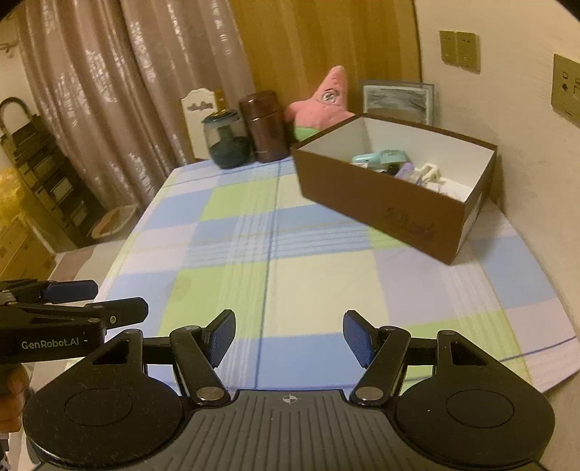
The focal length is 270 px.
From the camera's point of view, is pixel x=368, y=255 more than 78 centimeters away? True or false?
Answer:
false
whats closer to the camera pixel x=121, y=51 or pixel x=170, y=229
Answer:
pixel x=170, y=229
Say whether pixel x=340, y=249 is located less than 20 centimeters from the camera that shot this. True or false?
Answer:
false
Pixel x=63, y=180 and pixel x=205, y=109: which of them is farther from the lens?
Answer:
pixel x=63, y=180
Depth of pixel x=389, y=76 from the viewer?
Answer:
roughly 63.3 centimeters
How far is pixel x=63, y=180 away from pixel x=368, y=255?
Answer:
roughly 243.4 centimeters
